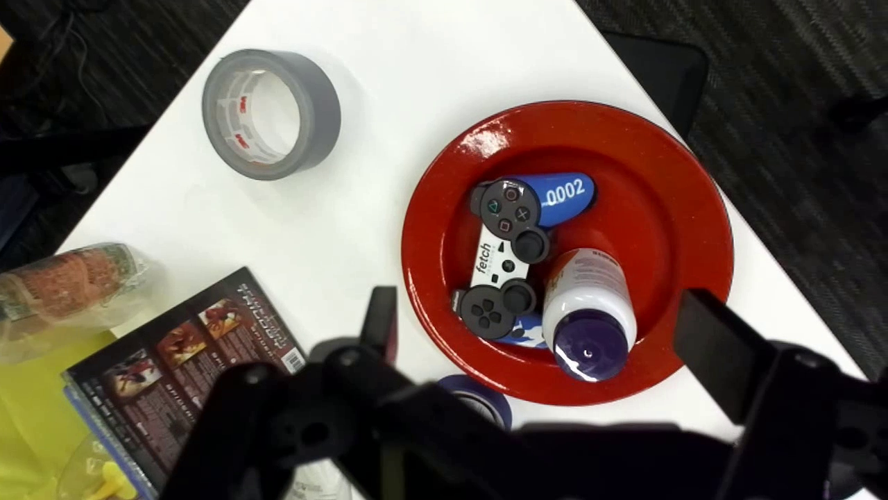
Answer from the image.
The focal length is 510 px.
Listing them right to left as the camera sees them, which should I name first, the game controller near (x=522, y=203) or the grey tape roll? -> the game controller
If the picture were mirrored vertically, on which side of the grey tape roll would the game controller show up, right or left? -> right
